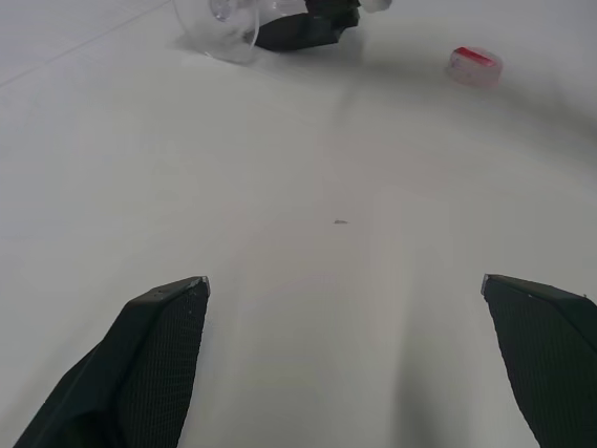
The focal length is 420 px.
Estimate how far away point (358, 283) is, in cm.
17.3
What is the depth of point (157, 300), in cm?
7.8
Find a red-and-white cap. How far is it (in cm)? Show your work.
Pixel: (473, 63)
Edge pixels: (448, 62), (501, 72)
Size in pixels = √((501 - 448)² + (72 - 62)²) = 54 px
Physical size ≈ 4.0 cm
Depth = focal length · physical size / size in pixels = 420 · 4.0 / 54 = 31.1 cm
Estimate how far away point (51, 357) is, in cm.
13.9
